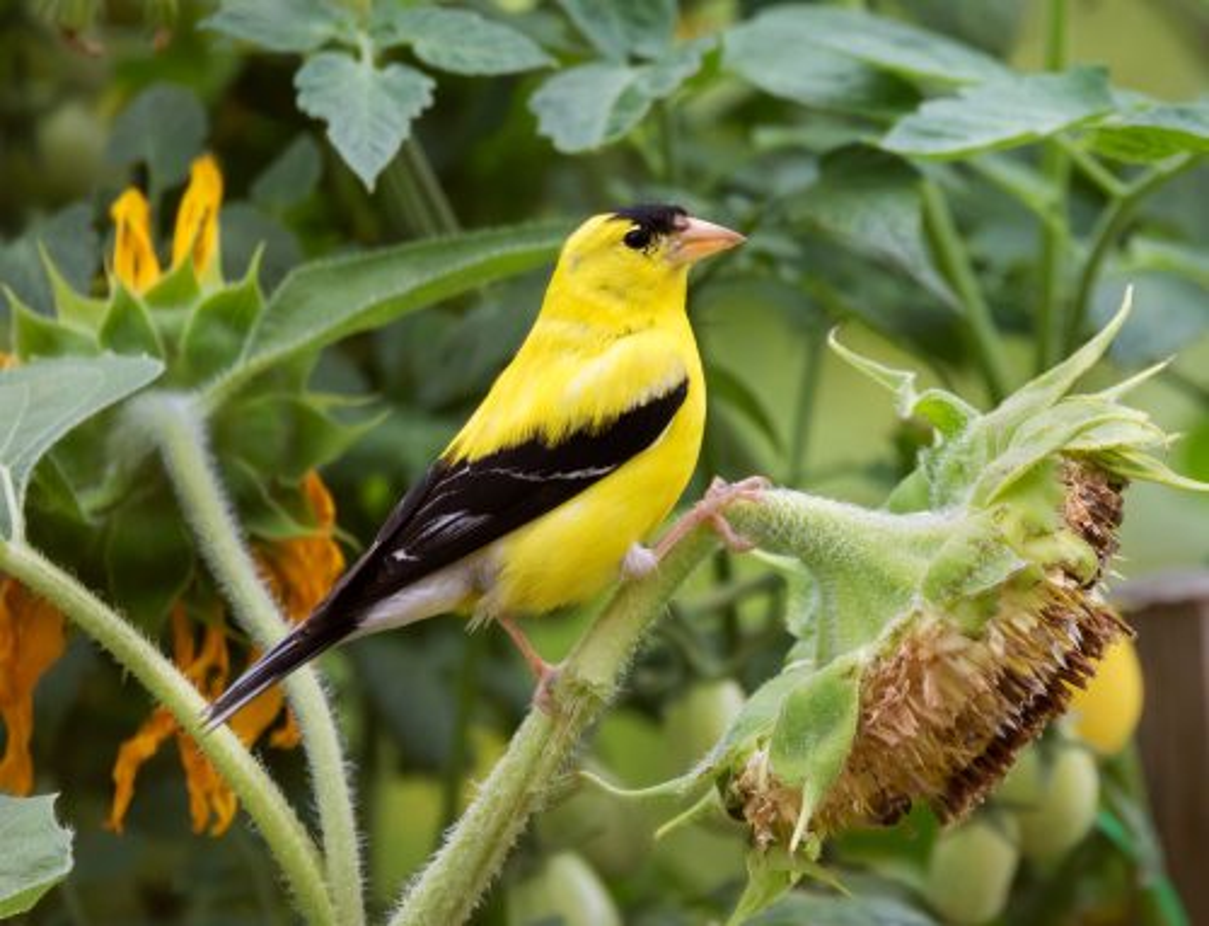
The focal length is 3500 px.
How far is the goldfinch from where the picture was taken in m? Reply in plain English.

Judging by eye, the goldfinch is 0.604 m from the camera.

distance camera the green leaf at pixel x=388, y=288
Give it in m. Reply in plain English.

The depth of the green leaf at pixel x=388, y=288 is 0.639 m.

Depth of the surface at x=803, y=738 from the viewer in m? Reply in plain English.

The distance between the camera and the surface at x=803, y=738 comes out to 0.535 m.

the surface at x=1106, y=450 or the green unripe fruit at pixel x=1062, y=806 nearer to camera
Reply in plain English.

Weighing the surface at x=1106, y=450 against the green unripe fruit at pixel x=1062, y=806 for camera distance, the nearer is the surface at x=1106, y=450.

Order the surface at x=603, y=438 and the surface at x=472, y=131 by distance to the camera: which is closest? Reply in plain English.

For the surface at x=603, y=438 versus the surface at x=472, y=131, closer to the camera is the surface at x=603, y=438.

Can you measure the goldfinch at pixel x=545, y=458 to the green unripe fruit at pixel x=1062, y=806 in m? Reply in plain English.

The goldfinch at pixel x=545, y=458 and the green unripe fruit at pixel x=1062, y=806 are 0.158 m apart.

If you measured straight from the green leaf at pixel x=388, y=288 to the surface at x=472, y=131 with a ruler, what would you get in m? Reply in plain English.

The Euclidean distance from the green leaf at pixel x=388, y=288 to the surface at x=472, y=131 measures 0.176 m.

